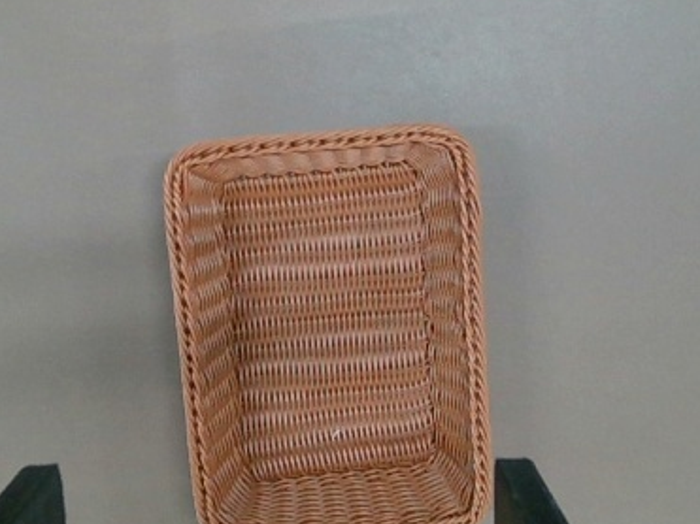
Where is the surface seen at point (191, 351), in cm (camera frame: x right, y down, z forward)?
(-12.7, 7.1, 58.6)

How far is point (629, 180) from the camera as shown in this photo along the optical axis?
626mm

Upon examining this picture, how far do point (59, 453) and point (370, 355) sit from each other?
29.4 cm

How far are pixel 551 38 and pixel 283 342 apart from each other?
34.5cm

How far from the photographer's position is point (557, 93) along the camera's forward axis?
0.611 meters

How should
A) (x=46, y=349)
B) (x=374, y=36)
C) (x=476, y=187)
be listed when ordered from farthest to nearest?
(x=46, y=349)
(x=374, y=36)
(x=476, y=187)

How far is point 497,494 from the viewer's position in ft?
0.504

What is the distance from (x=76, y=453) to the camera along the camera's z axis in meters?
0.661

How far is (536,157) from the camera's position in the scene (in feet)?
2.036

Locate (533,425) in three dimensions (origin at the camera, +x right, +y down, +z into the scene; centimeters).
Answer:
(16.2, 14.4, 66.5)

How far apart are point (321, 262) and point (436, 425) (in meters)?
0.176

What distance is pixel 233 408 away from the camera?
64.7 centimetres

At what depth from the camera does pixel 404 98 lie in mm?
609

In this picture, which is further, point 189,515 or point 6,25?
point 189,515

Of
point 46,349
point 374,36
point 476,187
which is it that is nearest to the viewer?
point 476,187

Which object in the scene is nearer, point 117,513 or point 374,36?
point 374,36

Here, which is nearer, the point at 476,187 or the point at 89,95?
the point at 476,187

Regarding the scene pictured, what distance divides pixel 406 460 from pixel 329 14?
0.396 meters

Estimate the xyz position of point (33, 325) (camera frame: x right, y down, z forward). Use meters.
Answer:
(-0.280, 0.056, 0.641)

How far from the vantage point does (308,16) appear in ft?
1.951

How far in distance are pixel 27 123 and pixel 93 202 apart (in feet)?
0.287

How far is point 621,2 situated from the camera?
1.958 ft

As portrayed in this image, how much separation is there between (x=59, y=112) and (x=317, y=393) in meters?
0.330
